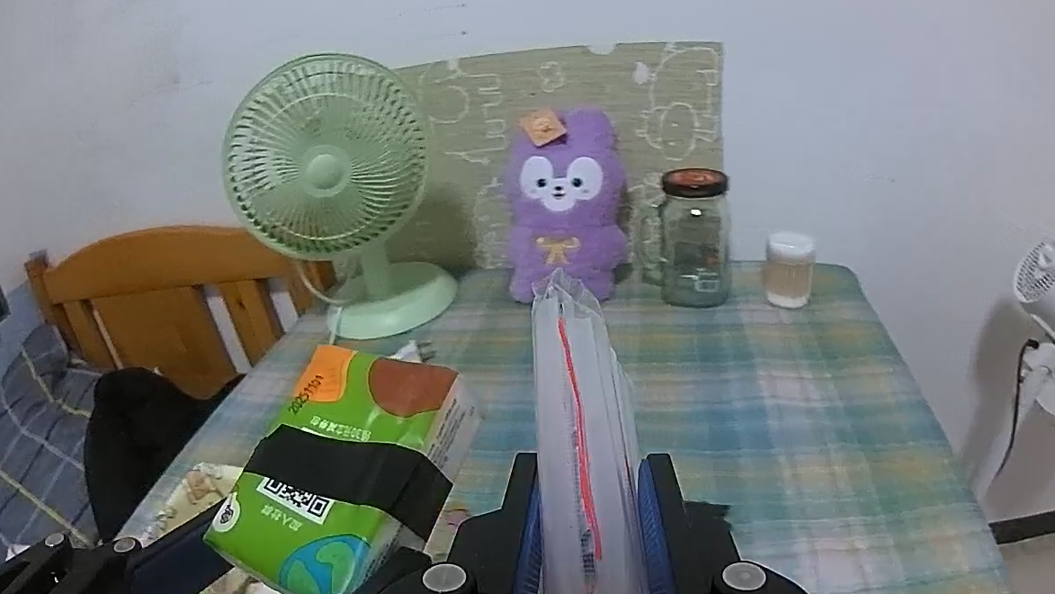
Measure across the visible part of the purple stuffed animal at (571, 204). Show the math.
Physical size: about 12.0 cm
Edge pixels: (512, 207), (619, 203)
Size in the image = sqrt((619 - 512)^2 + (207 - 203)^2) = 107 px
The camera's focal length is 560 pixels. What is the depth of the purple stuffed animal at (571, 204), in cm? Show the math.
Depth = focal length * physical size / size in the image = 560 * 12.0 / 107 = 62.8 cm
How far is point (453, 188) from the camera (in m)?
0.689
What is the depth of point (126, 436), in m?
0.660
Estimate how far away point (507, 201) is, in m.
0.628
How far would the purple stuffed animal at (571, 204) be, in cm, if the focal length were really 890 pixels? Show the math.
Depth = focal length * physical size / size in the image = 890 * 12.0 / 107 = 99.8 cm
